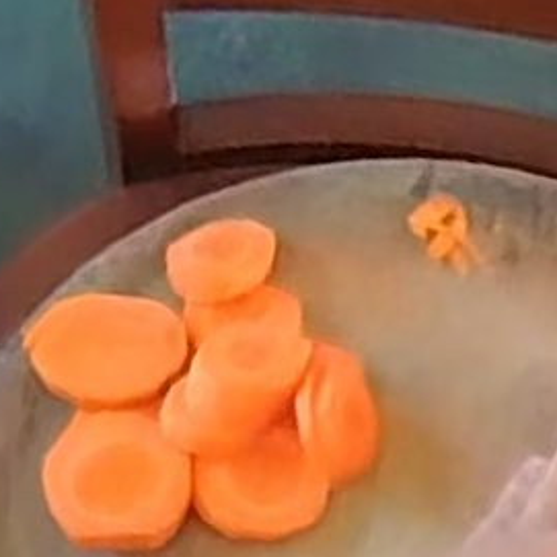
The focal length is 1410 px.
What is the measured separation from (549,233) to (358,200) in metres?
0.076

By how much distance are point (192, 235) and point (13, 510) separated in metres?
0.131

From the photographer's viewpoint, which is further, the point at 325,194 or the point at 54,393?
the point at 325,194

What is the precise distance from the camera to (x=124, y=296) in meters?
0.527

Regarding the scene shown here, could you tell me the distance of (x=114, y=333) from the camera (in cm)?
51.7

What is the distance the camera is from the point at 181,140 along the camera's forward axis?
64.1 centimetres

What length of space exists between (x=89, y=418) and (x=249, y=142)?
19.9 cm

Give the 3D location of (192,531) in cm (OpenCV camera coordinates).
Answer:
(-3.0, 8.7, 48.3)

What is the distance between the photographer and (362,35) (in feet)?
4.262

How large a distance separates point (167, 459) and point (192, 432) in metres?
0.013

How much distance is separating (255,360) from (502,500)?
9.8 cm

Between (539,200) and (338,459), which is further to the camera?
(539,200)

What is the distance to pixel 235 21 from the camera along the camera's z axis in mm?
1312

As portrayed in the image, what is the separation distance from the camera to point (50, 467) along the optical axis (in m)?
0.484

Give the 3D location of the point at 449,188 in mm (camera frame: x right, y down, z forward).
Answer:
(69, -37, 581)

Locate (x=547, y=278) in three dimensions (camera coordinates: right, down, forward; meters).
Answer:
(0.104, 0.000, 0.554)

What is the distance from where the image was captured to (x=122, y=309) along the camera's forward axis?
52.3cm

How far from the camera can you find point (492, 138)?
2.212 feet

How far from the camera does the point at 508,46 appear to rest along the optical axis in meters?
1.270

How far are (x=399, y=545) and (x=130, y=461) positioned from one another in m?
0.098
